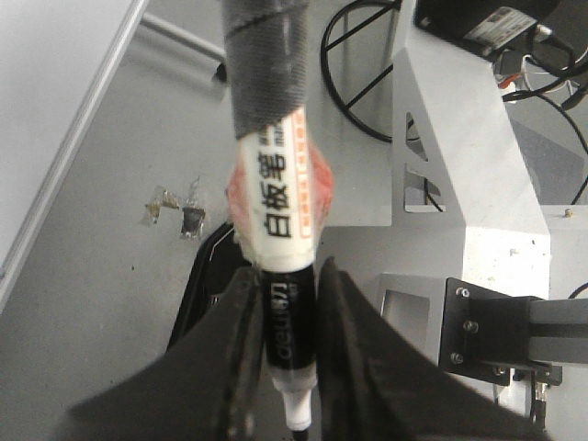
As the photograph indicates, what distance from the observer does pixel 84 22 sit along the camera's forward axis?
348 millimetres

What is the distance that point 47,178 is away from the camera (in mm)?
336

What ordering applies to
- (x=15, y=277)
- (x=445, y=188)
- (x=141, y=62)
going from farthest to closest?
1. (x=141, y=62)
2. (x=445, y=188)
3. (x=15, y=277)

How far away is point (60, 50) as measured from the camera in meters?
0.332

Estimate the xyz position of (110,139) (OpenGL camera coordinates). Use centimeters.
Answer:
(-42.9, 14.2, -105.5)

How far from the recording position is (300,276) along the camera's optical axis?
105 mm

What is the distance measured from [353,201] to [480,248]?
77.0cm

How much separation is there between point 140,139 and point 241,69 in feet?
3.475

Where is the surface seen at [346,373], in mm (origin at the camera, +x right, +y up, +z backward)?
(9, -29, -77)

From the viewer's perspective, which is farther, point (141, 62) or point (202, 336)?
point (141, 62)

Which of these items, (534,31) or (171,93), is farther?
(171,93)

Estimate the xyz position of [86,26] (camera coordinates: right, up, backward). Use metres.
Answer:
(-0.161, 0.134, -0.351)

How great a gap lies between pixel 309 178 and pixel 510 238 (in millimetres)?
471

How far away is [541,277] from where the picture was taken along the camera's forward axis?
1.668ft

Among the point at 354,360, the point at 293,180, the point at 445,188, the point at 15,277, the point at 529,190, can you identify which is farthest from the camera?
the point at 529,190

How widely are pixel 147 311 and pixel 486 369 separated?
0.803 m

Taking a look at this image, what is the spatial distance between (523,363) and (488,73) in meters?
0.286

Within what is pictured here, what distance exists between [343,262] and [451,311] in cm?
32.0

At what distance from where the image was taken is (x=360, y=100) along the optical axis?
1.349 meters

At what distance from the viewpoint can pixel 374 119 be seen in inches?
53.14

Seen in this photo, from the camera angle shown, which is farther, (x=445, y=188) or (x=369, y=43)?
(x=369, y=43)

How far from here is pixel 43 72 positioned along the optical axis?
12.76 inches

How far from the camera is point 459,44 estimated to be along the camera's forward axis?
43.2 cm
